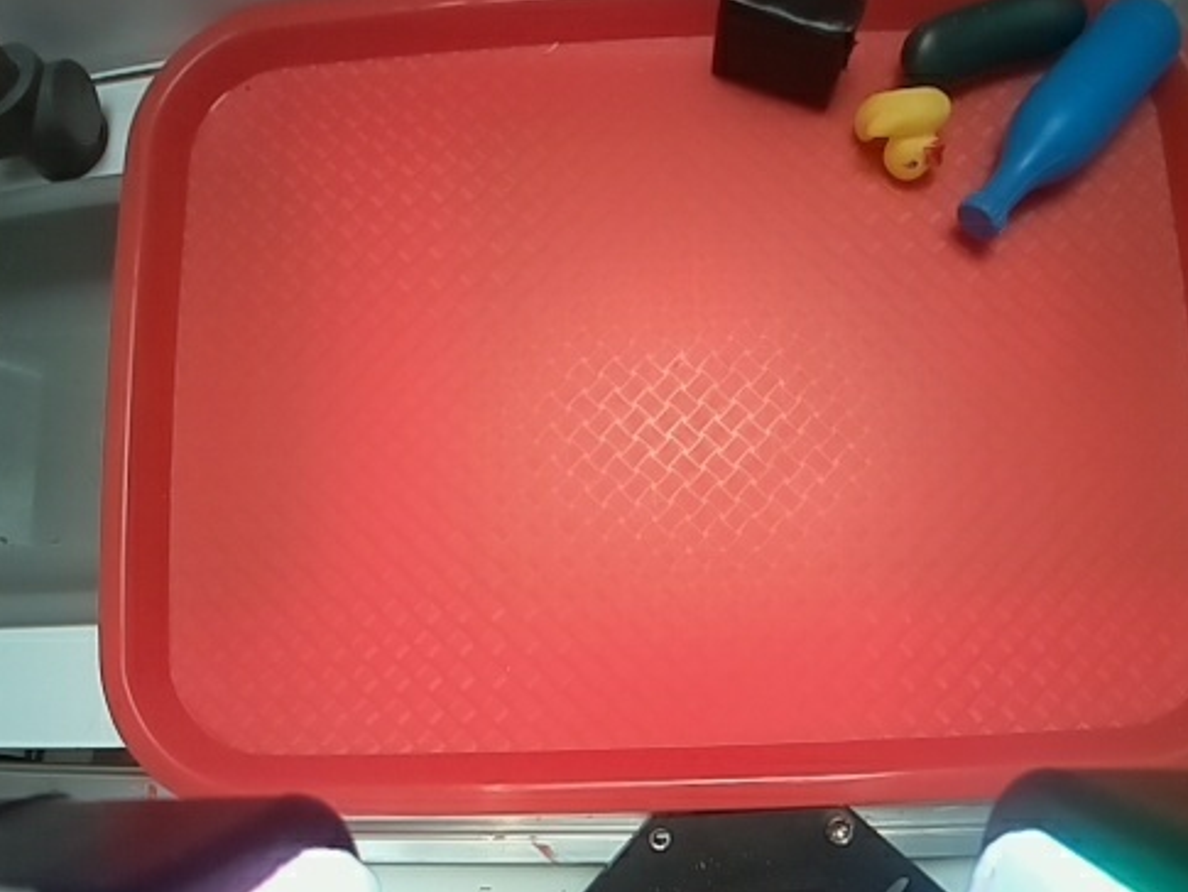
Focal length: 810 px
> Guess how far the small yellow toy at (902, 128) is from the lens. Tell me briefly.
Around 28.4 centimetres.
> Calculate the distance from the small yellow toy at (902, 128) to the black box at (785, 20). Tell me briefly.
5.6 centimetres
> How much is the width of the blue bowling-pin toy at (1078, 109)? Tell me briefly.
It measures about 3.4 centimetres.
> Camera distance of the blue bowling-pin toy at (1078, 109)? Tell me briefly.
The blue bowling-pin toy at (1078, 109) sits about 27.3 centimetres away.
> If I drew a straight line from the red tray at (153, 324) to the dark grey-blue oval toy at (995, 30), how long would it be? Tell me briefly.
About 33.5 centimetres apart.
